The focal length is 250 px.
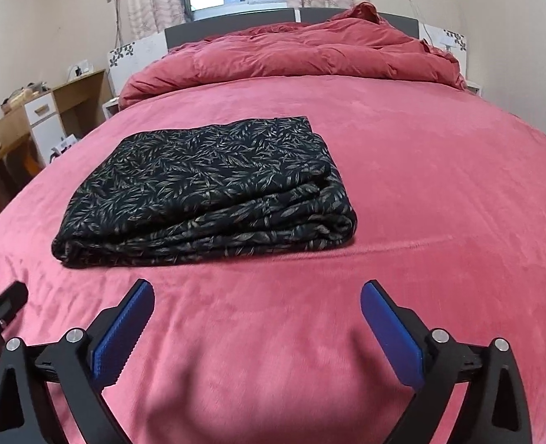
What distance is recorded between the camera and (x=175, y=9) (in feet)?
4.070

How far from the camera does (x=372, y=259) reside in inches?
8.28

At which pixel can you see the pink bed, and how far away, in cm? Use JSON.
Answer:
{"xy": [423, 183], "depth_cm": 29.0}

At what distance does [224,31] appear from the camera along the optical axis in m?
1.363

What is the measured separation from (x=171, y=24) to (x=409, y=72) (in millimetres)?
1587

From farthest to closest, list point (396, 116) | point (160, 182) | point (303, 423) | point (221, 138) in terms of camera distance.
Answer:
point (396, 116)
point (221, 138)
point (160, 182)
point (303, 423)

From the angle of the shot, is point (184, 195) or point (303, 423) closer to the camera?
point (303, 423)

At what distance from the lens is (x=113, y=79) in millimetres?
1476

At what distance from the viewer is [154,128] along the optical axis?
0.544 m

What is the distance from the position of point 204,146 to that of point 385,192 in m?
0.225

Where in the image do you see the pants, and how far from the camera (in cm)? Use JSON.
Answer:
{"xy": [208, 192], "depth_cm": 21.5}

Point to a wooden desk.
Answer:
(3, 159)

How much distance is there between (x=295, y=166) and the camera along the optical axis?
0.785 feet

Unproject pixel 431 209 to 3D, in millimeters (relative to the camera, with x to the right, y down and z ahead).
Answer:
(182, -13, 253)

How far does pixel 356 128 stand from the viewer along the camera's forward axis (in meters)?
0.440

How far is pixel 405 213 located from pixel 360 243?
74 mm

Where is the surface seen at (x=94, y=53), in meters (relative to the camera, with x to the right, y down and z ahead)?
(-1.461, -1.389, 1.379)

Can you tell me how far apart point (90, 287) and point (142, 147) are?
0.209 m

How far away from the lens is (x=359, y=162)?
13.23 inches

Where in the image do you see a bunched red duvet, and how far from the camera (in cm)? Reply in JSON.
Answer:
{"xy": [290, 55], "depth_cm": 89.7}

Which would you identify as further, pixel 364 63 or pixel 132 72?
pixel 132 72
